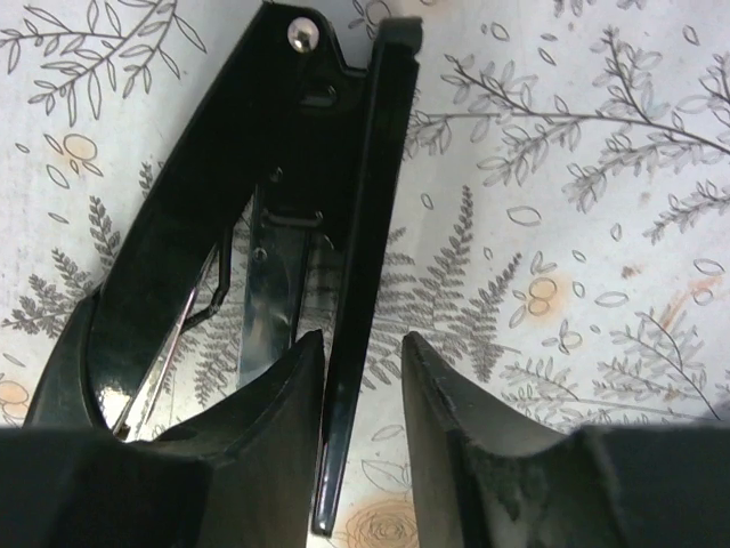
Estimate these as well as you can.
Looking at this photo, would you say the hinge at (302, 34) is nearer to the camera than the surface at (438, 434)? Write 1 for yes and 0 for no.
0
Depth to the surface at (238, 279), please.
approximately 14.9 cm
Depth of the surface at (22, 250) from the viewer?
approximately 14.0 cm
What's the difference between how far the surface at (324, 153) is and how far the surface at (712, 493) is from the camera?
approximately 9.0 cm
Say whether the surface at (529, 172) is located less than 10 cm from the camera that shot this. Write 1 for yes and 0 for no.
0
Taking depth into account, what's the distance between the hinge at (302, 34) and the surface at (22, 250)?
approximately 10.1 cm
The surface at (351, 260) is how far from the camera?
approximately 12.1 cm
